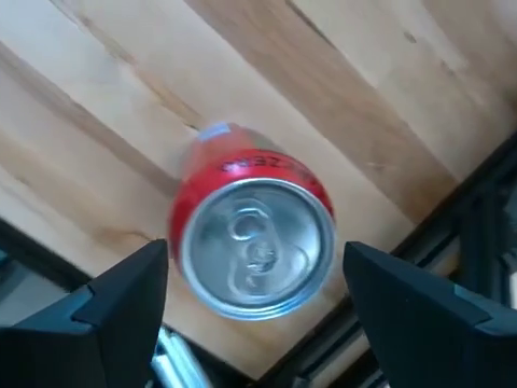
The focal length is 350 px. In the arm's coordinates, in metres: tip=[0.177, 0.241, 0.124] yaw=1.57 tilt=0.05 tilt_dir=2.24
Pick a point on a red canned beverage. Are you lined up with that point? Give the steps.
Red canned beverage: at (252, 248)
Where the gripper would land: (260, 237)
Offset right in the image ≈ -0.003 m
Offset up in the image ≈ -0.004 m
Image right, in the arm's axes = (cos(yaw), sin(yaw)) = (cos(1.57), sin(1.57)) = (0.001, 1.000)
Image up, in the arm's axes = (-sin(yaw), cos(yaw)) = (-1.000, 0.001)
Move = offset right × image right + offset up × image up = -0.003 × (0.001, 1.000) + (-0.004) × (-1.000, 0.001) = (0.004, -0.003) m
Target = tip + move = (0.177, 0.241) + (0.004, -0.003) = (0.181, 0.238) m
Length of the move = √(0.004² + (-0.003)²) = 0.005 m
Lined up (within 0.02 m)? 0.005 < 0.02, so yes
